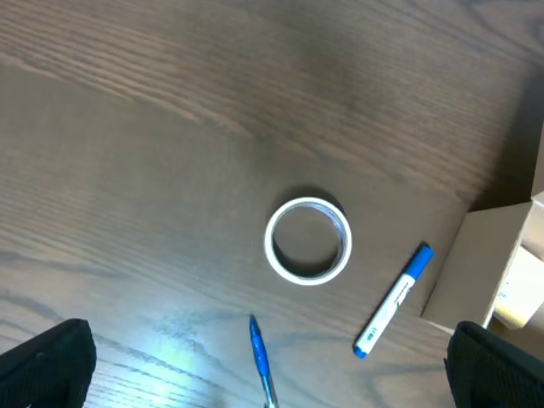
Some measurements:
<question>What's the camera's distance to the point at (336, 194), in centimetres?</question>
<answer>It's 43.1 centimetres away.</answer>
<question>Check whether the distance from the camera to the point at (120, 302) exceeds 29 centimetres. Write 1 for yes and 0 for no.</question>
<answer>1</answer>
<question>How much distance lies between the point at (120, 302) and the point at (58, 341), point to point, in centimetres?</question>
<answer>Somewhere around 34.1 centimetres.</answer>
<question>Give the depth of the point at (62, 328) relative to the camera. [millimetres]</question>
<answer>Approximately 85 millimetres.</answer>
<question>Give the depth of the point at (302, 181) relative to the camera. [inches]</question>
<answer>16.9 inches, roughly.</answer>
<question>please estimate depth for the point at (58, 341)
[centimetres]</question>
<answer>About 8.1 centimetres from the camera.</answer>
